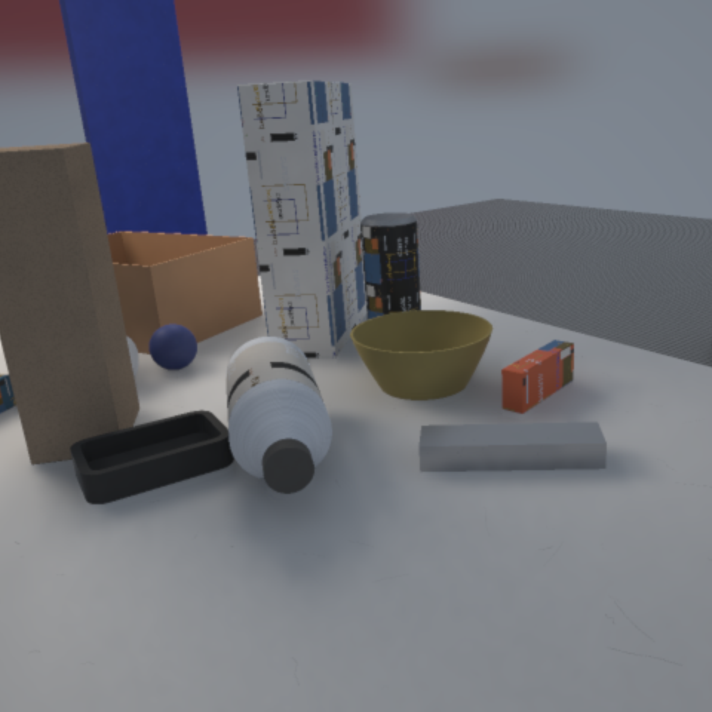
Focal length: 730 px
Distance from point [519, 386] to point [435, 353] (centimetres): 7.0 cm
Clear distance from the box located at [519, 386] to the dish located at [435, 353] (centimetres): 3.1 cm
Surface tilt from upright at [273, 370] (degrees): 87 deg
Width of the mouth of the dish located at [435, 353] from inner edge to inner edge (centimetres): 11.7 cm
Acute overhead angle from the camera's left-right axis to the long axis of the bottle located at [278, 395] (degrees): 80 deg
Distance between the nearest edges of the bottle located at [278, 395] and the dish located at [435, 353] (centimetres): 4.2 cm
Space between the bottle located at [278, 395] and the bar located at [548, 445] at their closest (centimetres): 5.8 cm
